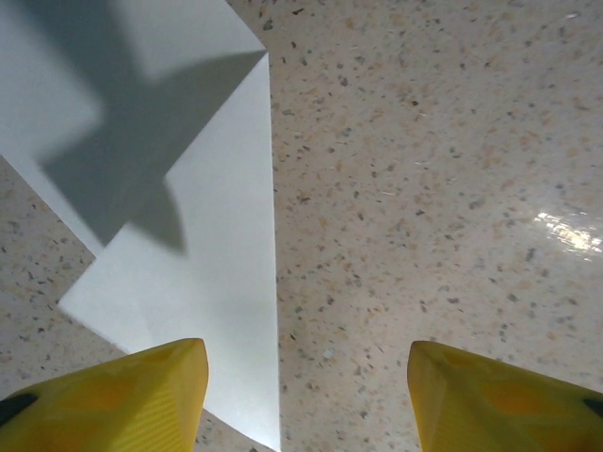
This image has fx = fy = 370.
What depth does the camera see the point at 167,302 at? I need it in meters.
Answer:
0.140 meters
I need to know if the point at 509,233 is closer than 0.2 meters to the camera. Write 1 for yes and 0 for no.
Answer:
1
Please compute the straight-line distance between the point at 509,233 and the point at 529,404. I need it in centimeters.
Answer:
8.5 centimeters
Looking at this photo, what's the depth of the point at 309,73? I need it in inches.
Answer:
5.3 inches
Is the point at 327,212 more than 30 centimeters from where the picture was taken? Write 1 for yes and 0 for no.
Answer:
0
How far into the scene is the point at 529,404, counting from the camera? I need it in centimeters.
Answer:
6.7 centimeters
